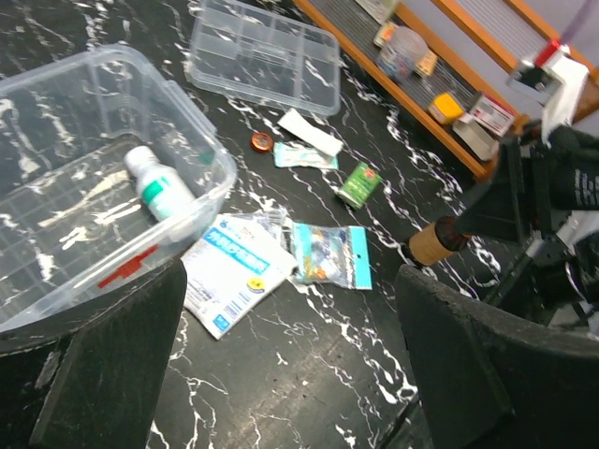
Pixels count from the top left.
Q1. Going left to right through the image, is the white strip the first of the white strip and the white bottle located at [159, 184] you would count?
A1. No

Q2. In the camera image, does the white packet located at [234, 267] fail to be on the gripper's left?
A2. No

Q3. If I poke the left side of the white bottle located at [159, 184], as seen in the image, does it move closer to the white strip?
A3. Yes

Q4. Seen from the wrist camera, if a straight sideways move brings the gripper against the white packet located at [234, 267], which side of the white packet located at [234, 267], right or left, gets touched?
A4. Right

